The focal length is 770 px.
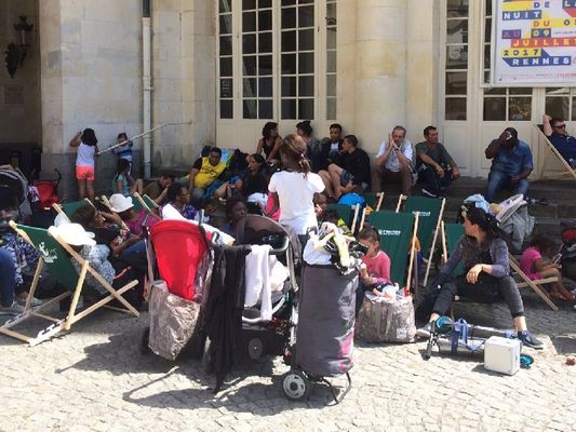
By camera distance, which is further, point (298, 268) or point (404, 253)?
point (404, 253)

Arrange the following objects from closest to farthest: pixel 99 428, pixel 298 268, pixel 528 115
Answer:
pixel 99 428 → pixel 298 268 → pixel 528 115

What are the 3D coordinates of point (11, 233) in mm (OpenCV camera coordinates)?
(-2713, 175, 7615)

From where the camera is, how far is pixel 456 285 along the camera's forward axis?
627cm

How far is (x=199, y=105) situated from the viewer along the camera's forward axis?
40.5 ft

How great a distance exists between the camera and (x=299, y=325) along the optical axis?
190 inches

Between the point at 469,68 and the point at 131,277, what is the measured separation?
18.5 ft

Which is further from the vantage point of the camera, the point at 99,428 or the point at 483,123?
the point at 483,123

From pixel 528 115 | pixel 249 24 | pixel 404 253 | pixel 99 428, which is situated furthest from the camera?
pixel 249 24

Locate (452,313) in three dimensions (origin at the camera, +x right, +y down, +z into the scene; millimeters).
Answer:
(1429, 851, 6700)

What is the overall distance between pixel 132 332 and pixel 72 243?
2.88ft

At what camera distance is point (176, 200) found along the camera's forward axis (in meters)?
8.06

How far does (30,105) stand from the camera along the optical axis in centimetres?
1545

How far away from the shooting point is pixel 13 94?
49.7 feet

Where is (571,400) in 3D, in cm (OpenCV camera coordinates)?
(178, 116, 484)

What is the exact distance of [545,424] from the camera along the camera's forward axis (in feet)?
14.7

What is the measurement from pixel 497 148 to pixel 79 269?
5202 mm

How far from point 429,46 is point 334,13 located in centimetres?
166

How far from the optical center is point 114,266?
22.5 ft

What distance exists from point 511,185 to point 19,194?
5.61 metres

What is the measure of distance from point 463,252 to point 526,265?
1327mm

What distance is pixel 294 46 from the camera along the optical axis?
37.7ft

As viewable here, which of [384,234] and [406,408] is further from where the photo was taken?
[384,234]
